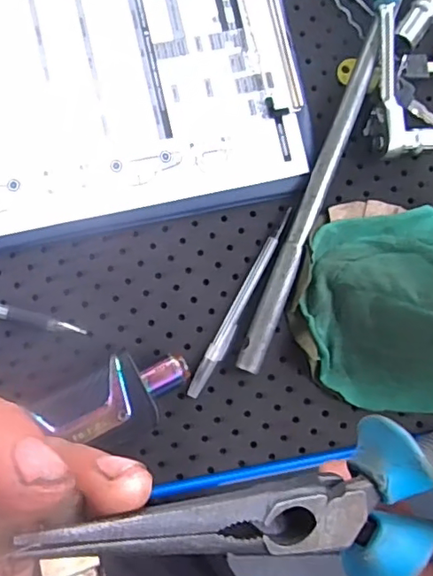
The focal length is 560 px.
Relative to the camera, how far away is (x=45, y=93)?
0.40 metres

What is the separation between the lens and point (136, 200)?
40.1 centimetres

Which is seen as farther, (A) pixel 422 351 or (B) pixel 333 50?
(B) pixel 333 50

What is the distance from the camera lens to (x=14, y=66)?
391mm

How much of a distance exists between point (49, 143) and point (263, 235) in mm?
171

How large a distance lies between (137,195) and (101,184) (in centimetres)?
2.7

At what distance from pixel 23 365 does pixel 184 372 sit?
11.5 cm

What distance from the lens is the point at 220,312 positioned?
40.9 cm

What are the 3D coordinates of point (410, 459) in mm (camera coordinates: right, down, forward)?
(51, 45, 152)

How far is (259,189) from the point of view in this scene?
0.42 meters

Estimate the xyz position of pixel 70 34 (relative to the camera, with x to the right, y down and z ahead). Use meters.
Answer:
(-0.108, -0.187, 0.400)

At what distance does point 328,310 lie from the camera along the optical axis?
41.0 cm

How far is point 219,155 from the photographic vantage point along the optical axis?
16.27 inches

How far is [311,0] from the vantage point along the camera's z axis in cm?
44.0

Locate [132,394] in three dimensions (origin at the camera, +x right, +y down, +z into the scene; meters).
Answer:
(-0.056, 0.070, 0.366)

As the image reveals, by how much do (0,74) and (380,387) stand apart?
353mm

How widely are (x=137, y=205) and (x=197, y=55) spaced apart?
0.407ft

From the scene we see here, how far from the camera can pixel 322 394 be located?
41.3cm

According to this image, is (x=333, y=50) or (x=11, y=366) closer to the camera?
(x=11, y=366)

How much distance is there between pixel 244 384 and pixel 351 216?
14.9 centimetres
